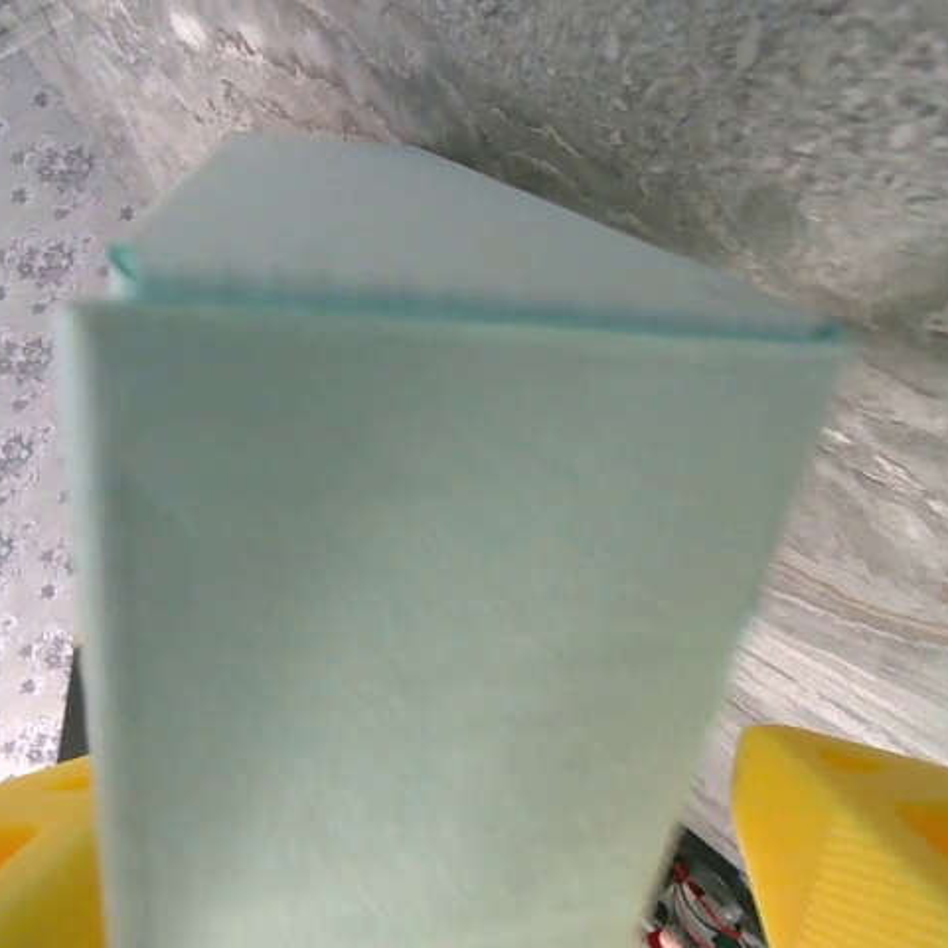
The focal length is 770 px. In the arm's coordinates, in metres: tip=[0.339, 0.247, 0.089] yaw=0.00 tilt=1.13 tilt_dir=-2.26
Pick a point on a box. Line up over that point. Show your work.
Box: at (431, 593)
Where the gripper would land: (884, 420)
Offset right in the image ≈ -0.012 m
Offset up in the image ≈ 0.036 m, after correcting for the viewing angle (in raw pixels, the point is below the landing spot)
Image right, in the arm's axes = (cos(yaw), sin(yaw)) = (cos(0.00), sin(0.00)) = (1.000, 0.000)
Image up, in the arm's axes = (-sin(yaw), cos(yaw)) = (0.000, 1.000)
Move = offset right * image right + offset up * image up = -0.012 * (1.000, 0.000) + 0.036 * (0.000, 1.000) = (-0.012, 0.036) m
Goal = tip + move = (0.339, 0.247) + (-0.012, 0.036) = (0.327, 0.283) m
Length of the move = sqrt((-0.012)^2 + 0.036^2) = 0.038 m
Lined up before the move (within 0.02 m)? 0.038 >= 0.02, so no
